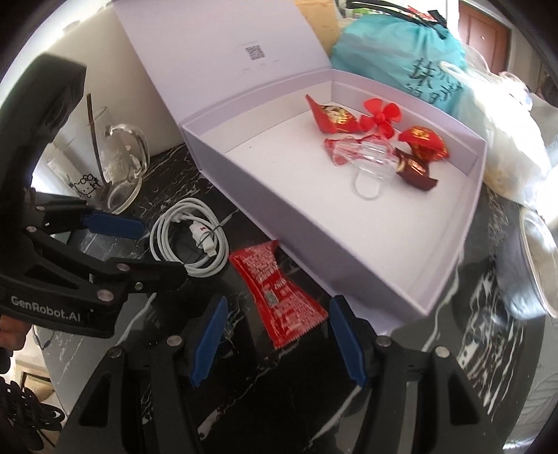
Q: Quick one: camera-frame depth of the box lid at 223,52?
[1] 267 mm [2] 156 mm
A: 2
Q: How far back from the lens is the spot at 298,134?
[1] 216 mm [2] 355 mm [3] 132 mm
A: 1
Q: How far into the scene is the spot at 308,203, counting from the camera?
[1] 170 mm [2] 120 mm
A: 1
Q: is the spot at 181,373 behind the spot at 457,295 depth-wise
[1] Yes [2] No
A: 2
